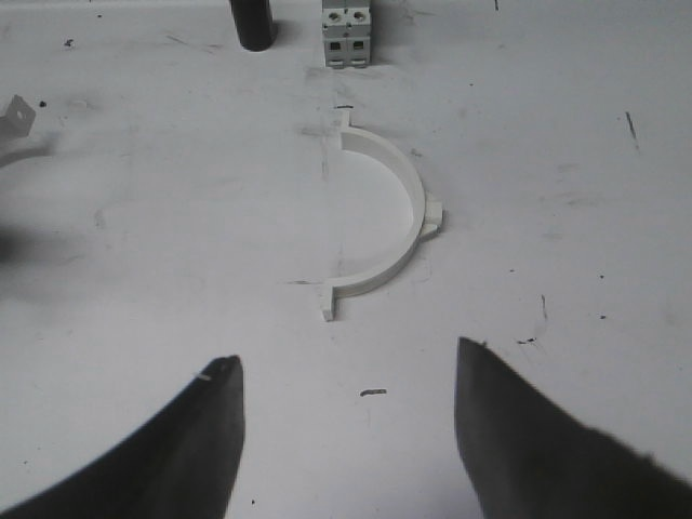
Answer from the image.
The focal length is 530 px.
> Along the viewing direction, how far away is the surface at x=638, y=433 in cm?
29.9
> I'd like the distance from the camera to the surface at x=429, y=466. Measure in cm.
29.5
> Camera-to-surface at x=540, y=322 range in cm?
32.9
